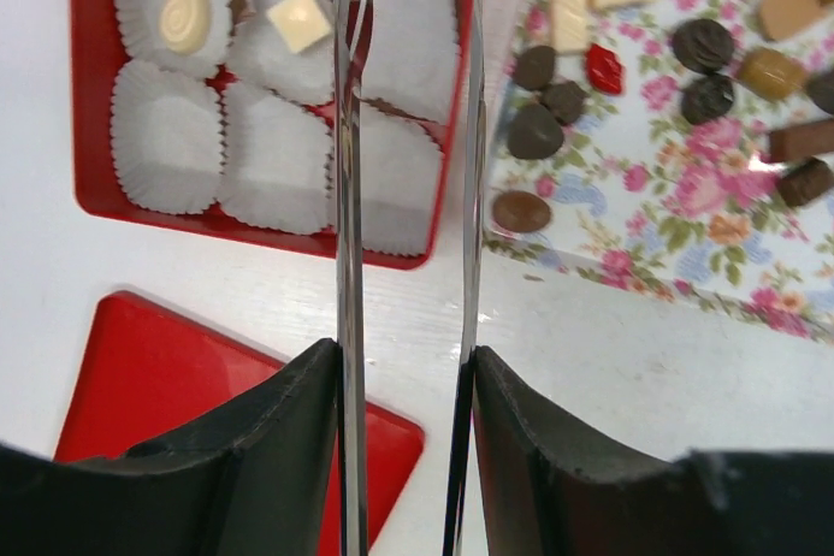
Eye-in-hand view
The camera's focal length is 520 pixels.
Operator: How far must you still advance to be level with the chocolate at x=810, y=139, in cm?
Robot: About 17.0 cm.
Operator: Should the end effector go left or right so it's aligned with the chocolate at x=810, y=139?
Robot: Right.
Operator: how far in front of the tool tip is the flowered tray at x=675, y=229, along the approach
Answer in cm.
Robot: About 15.5 cm.
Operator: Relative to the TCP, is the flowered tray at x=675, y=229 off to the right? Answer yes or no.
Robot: Yes.
